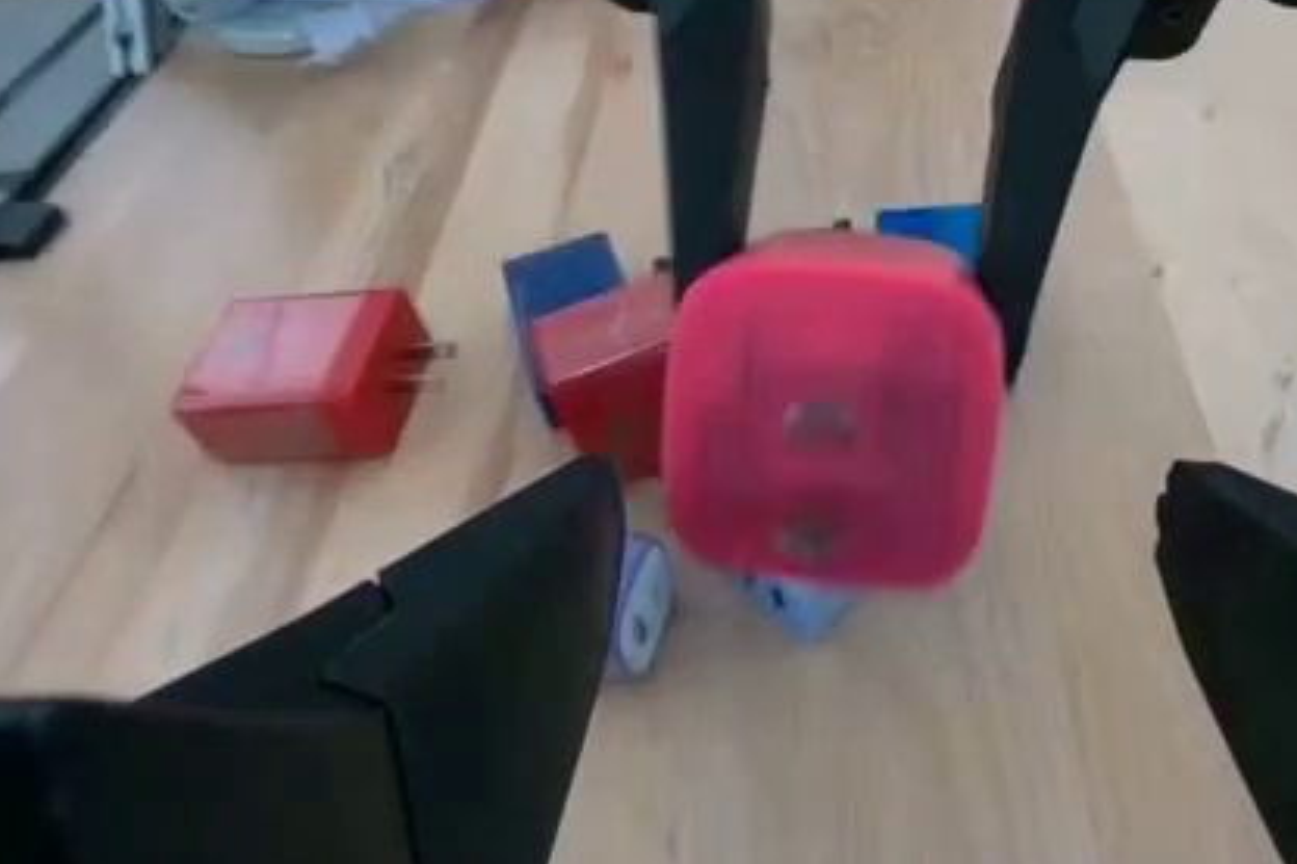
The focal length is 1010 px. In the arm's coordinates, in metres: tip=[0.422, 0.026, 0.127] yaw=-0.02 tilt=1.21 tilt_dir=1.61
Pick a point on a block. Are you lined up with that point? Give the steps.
Block: pixel (824, 407)
Going straight down, the gripper lands at: (882, 487)
Offset right in the picture ≈ -0.005 m
Offset up in the picture ≈ 0.000 m
Picture right, in the arm's axes = (cos(yaw), sin(yaw)) = (cos(-0.02), sin(-0.02)) = (1.000, -0.020)
Picture up, in the arm's axes = (-sin(yaw), cos(yaw)) = (0.020, 1.000)
Move = offset right * picture right + offset up * picture up = -0.005 * (1.000, -0.020) + 0.000 * (0.020, 1.000) = (-0.005, 0.000) m
Goal = tip + move = (0.422, 0.026) + (-0.005, 0.000) = (0.417, 0.026) m
Length of the move = sqrt((-0.005)^2 + 0.000^2) = 0.005 m
Lined up (within 0.02 m)? 0.005 < 0.02, so yes
